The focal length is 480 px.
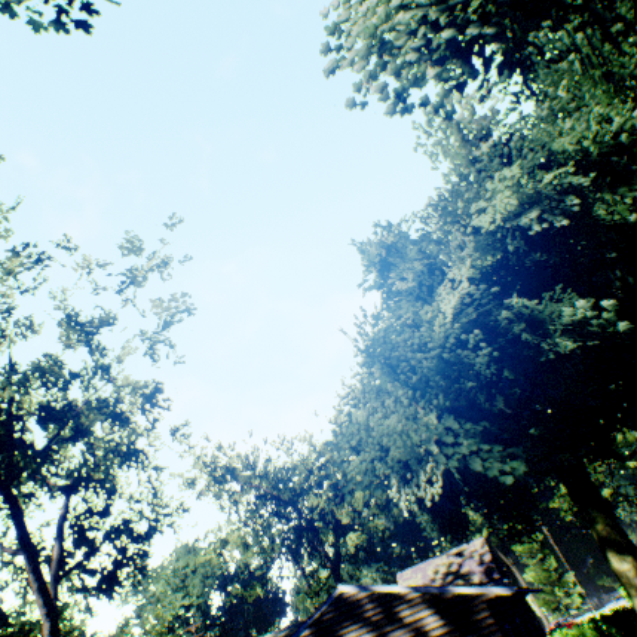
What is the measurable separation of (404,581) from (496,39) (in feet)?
208

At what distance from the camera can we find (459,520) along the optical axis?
3126 cm

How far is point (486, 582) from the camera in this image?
5241 cm

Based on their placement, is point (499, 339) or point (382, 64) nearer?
point (382, 64)

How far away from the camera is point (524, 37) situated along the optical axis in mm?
8511

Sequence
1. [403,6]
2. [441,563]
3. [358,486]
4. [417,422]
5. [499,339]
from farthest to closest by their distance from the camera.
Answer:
1. [441,563]
2. [358,486]
3. [417,422]
4. [499,339]
5. [403,6]

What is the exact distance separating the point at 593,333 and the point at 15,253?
74.3 feet

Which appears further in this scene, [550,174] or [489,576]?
[489,576]

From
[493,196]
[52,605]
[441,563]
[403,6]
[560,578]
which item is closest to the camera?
[403,6]

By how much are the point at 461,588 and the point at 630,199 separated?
68.9 ft

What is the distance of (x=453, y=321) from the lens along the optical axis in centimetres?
2163

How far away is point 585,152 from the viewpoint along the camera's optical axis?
26998 millimetres

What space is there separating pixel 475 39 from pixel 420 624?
2005cm

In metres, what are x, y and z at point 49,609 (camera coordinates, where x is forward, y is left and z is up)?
(16.62, 9.54, -10.25)

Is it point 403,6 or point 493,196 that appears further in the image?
point 493,196

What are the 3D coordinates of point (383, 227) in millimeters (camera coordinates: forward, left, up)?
(32007, -4272, 6138)

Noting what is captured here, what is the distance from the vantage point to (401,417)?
90.4 feet

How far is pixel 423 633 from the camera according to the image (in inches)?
760

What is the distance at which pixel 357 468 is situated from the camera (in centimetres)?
2829

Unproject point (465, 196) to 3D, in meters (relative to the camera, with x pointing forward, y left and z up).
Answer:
(25.36, -7.63, 6.46)

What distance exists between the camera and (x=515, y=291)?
2295 centimetres

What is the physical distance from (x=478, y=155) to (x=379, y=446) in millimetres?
16165

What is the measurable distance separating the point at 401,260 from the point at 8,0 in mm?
22744
